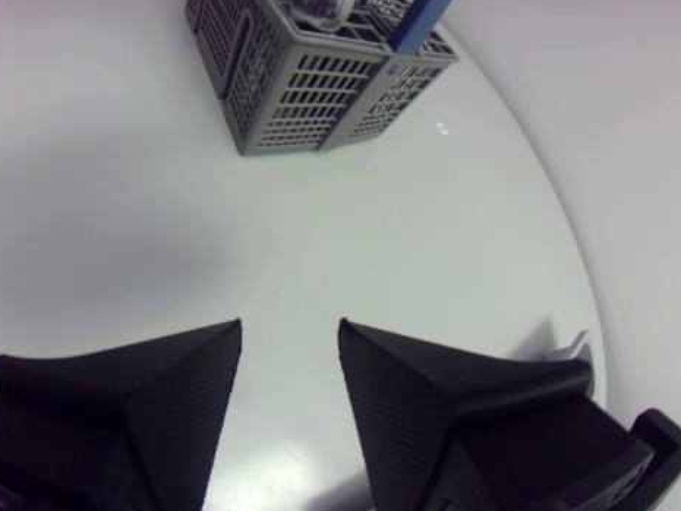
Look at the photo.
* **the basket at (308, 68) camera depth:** 16.6 cm
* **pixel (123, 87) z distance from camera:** 20.4 cm
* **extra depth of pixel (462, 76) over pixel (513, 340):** 14.8 cm
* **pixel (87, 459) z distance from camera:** 3.0 cm
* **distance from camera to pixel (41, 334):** 13.5 cm
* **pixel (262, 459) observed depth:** 17.8 cm
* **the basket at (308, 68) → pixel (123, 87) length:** 16.6 cm
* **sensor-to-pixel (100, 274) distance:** 16.5 cm
